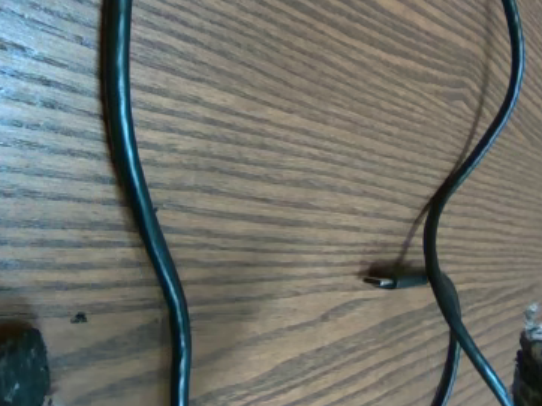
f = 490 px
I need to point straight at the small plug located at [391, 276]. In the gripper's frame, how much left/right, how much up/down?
Move the gripper 0.04m right and 0.04m down.
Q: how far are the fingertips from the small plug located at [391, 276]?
My estimate: 0.10m.
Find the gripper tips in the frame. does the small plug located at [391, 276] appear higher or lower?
In the frame, the small plug located at [391, 276] appears higher than the gripper tips.
